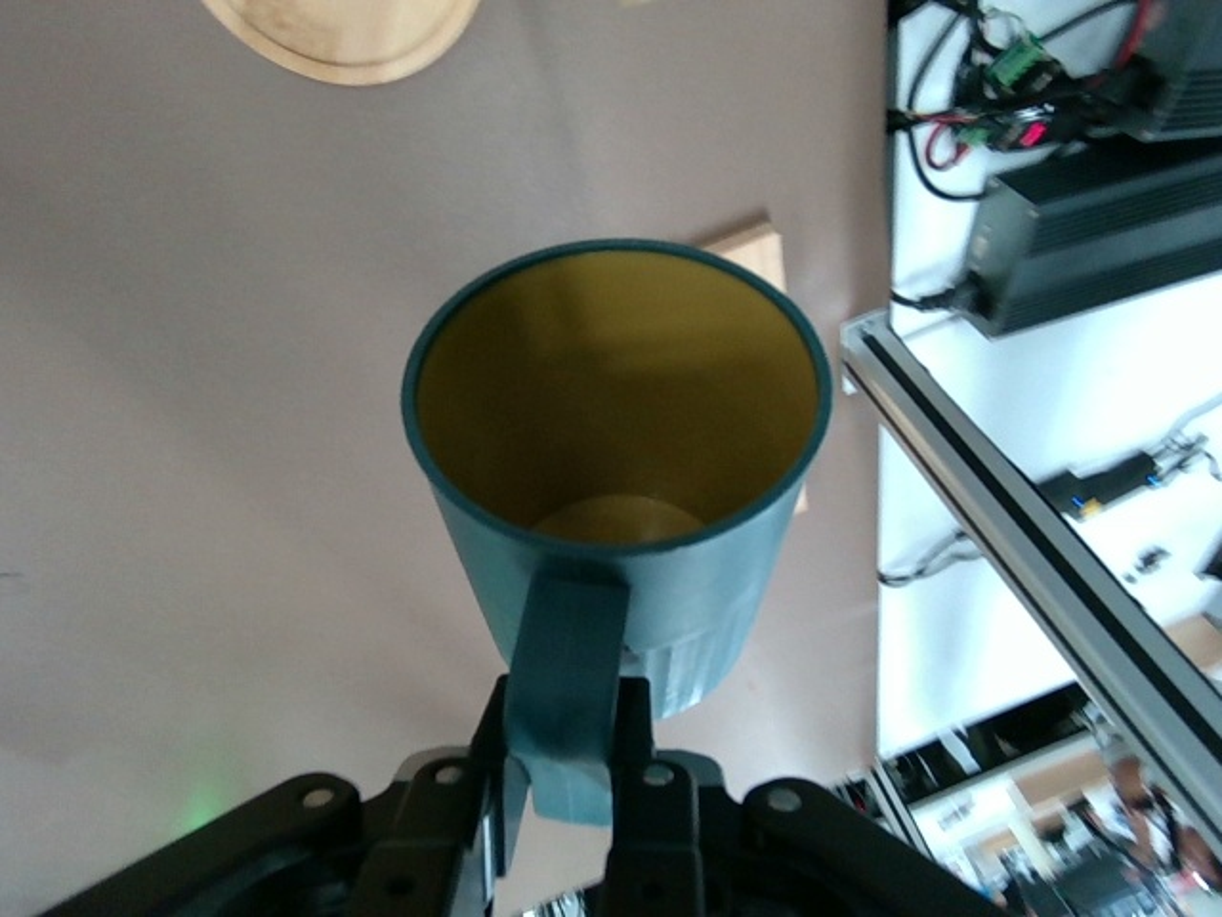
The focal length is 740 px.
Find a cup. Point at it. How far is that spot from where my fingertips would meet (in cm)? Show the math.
Where the fingertips would meet: pixel (570, 746), depth ~ 16.4 cm
Cup: pixel (617, 400), depth ~ 20.1 cm
Ahead = object depth - fingertip depth = 20.1 - 16.4 = 3.7 cm
Right of the fingertips ~ 1.0 cm
Down from the fingertips ~ -8.0 cm
Total distance = sqrt(ahead**2 + right**2 + down**2) = sqrt(3.7**2 + 1.0**2 + (-8.0)**2) = 8.9 cm
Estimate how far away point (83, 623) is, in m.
0.583
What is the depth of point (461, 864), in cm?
9.0
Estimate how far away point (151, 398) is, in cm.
46.3
